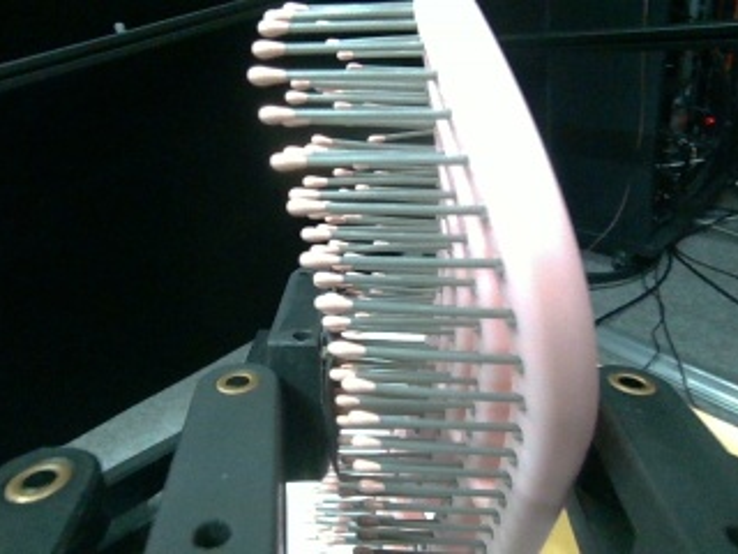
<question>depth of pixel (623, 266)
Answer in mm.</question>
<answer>1585 mm from the camera.</answer>
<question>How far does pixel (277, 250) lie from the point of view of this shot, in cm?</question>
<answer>Maybe 128.6 cm.</answer>
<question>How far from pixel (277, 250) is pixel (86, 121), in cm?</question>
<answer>Best guess: 51.6 cm.</answer>
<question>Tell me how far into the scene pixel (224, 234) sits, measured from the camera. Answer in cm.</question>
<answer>Estimated at 119.0 cm.</answer>
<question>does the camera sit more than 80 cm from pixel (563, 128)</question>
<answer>Yes.</answer>
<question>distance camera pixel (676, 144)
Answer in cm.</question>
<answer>Depth: 159.5 cm.</answer>
